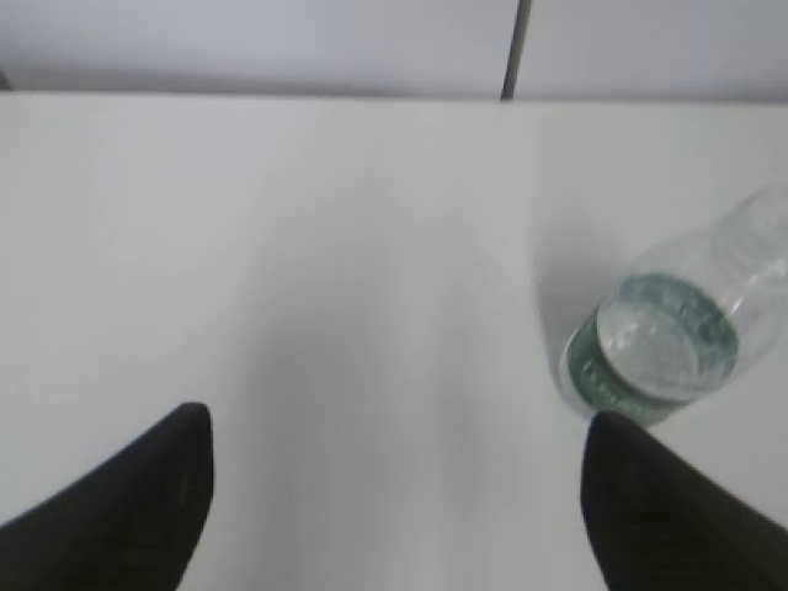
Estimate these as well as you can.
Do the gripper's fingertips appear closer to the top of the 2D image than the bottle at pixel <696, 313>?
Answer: No.
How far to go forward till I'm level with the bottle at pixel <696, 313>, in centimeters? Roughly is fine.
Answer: The bottle at pixel <696, 313> is 11 centimeters ahead.
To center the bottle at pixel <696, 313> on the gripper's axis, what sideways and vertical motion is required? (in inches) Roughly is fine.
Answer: The gripper should go 4 inches right and 1 inch down.
